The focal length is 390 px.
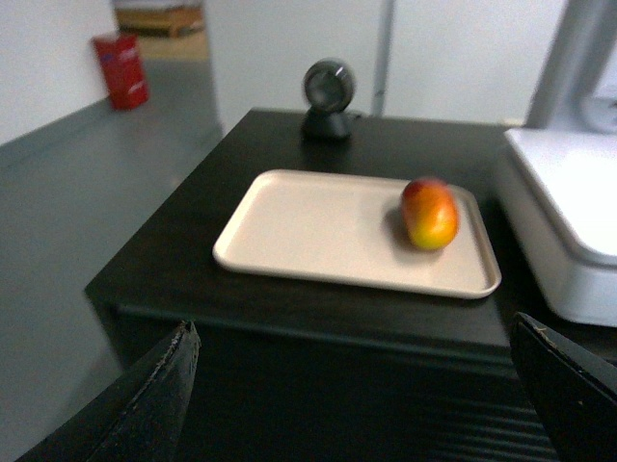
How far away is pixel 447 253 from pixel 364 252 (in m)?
0.094

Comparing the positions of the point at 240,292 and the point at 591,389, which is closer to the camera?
the point at 591,389

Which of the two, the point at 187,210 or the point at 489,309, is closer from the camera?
the point at 489,309

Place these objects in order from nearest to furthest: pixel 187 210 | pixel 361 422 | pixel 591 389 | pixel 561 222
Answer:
pixel 591 389 → pixel 561 222 → pixel 361 422 → pixel 187 210

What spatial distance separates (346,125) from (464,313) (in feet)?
1.465

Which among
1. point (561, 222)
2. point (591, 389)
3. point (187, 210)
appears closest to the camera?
point (591, 389)

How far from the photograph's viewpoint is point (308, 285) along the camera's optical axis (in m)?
0.403

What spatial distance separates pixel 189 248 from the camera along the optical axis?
44.7 cm

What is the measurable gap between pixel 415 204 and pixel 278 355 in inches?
8.76

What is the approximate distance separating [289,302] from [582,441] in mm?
319

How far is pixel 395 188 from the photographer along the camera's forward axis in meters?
0.558

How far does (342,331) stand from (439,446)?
181 mm

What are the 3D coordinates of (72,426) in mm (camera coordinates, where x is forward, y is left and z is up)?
(67, 43, -33)

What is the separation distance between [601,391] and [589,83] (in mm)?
614

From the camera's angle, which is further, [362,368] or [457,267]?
[457,267]

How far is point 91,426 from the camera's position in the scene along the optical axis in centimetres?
6.7

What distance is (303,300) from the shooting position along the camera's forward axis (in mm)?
385

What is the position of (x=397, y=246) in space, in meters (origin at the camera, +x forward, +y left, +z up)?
(0.451, -0.092, -0.008)

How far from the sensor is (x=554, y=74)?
572mm

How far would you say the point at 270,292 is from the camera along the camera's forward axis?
394 mm

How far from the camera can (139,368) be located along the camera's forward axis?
8.1 cm

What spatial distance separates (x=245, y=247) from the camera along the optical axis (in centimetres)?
44.7

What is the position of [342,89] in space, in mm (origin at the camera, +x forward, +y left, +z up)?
(663, -42, 257)
